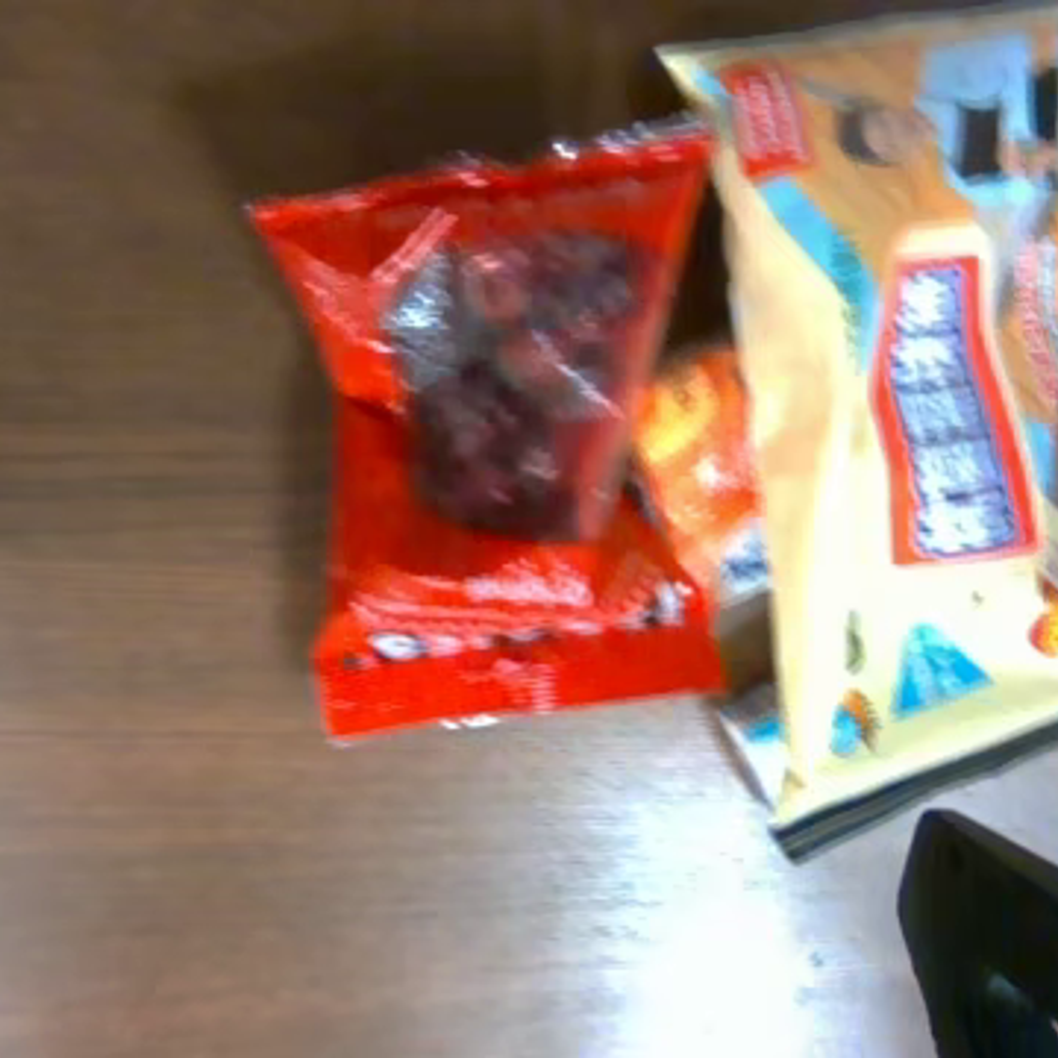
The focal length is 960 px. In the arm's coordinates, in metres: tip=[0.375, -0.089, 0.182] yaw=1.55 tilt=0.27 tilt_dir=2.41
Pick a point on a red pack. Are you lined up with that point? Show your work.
Red pack: pixel (480, 274)
Going straight down, the gripper lands at: (322, 481)
Offset right in the picture ≈ 0.038 m
Offset up in the picture ≈ 0.059 m
Picture right, in the arm's axes = (cos(yaw), sin(yaw)) = (cos(1.55), sin(1.55)) = (0.021, 1.000)
Picture up, in the arm's axes = (-sin(yaw), cos(yaw)) = (-1.000, 0.021)
Move = offset right × picture right + offset up × picture up = 0.038 × (0.021, 1.000) + 0.059 × (-1.000, 0.021) = (-0.058, 0.039) m
Target = tip + move = (0.375, -0.089) + (-0.058, 0.039) = (0.317, -0.050) m
Length of the move = √((-0.058)² + 0.039²) = 0.070 m
Lined up (within 0.02 m)? 0.070 ≥ 0.02, so no
